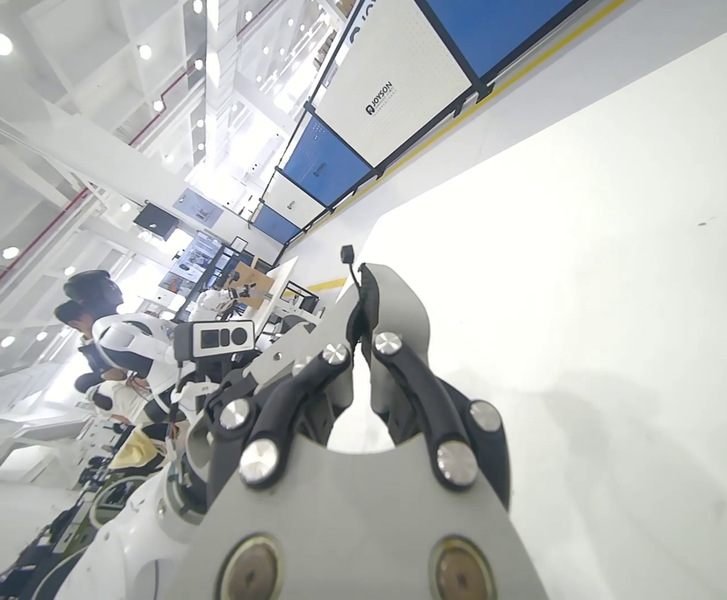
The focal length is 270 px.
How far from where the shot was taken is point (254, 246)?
4.814 meters

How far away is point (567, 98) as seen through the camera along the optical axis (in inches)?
50.97

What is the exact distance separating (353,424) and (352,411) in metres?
0.020

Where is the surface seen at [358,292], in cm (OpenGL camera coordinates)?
(-0.4, -0.2, -11.4)

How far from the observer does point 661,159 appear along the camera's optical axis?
230 millimetres

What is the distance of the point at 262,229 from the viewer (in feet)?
16.281

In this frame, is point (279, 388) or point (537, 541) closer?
point (279, 388)

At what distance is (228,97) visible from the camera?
14.944ft

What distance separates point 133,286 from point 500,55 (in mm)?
5779

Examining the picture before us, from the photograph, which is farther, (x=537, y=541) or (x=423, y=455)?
(x=537, y=541)

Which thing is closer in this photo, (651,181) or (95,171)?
(651,181)

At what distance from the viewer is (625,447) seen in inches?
6.38

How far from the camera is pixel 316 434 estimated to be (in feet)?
0.263

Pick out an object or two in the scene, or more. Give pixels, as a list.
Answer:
- zip tie [348,254]

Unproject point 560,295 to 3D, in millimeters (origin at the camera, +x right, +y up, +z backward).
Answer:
(179, -7, -239)

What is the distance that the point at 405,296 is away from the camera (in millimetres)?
103

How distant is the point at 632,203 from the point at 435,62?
7.856 feet

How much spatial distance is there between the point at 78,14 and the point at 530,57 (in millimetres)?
5212
